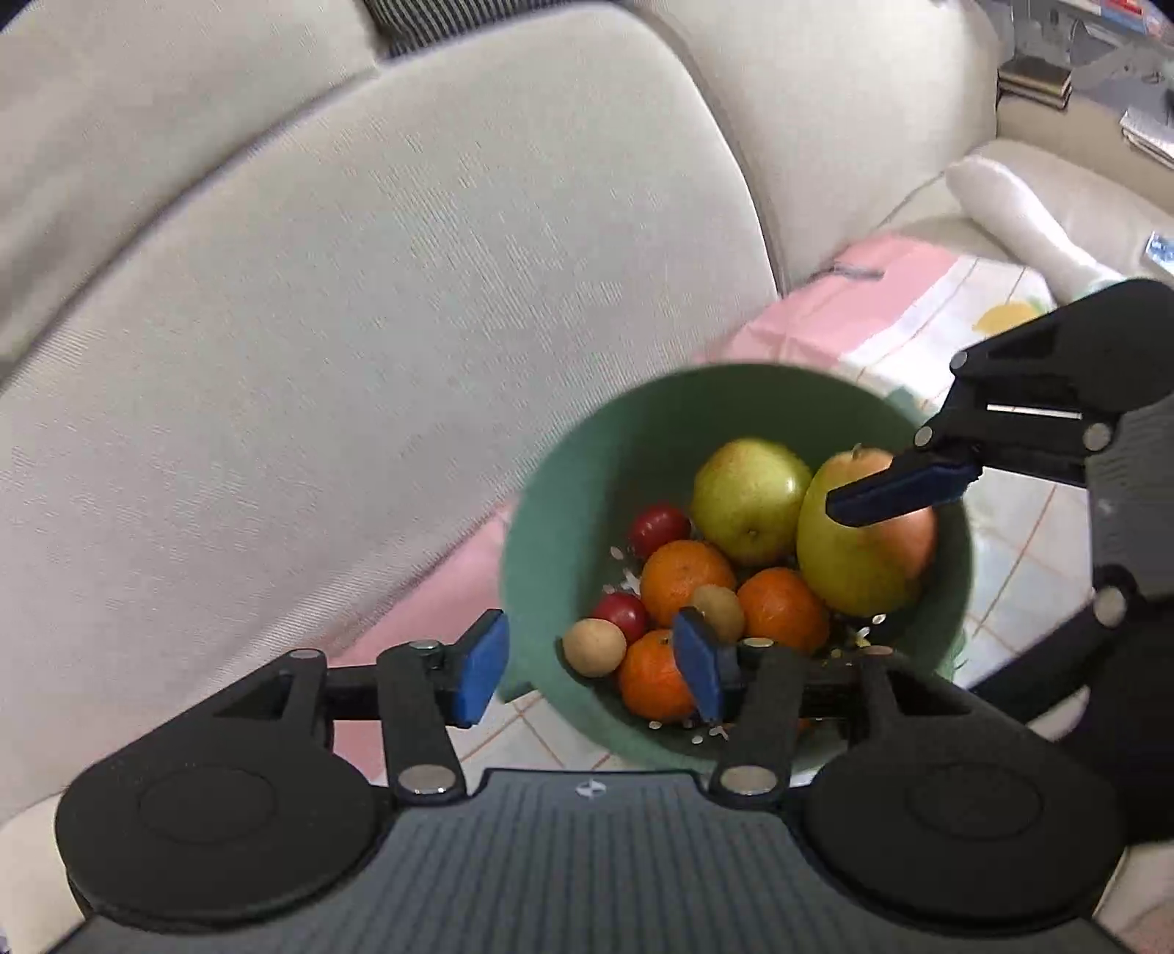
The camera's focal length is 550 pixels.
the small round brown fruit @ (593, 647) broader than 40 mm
No.
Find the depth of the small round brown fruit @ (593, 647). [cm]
About 21.2 cm.
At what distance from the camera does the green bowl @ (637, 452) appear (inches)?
About 11.1 in.
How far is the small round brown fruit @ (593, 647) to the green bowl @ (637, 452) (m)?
About 0.111 m.
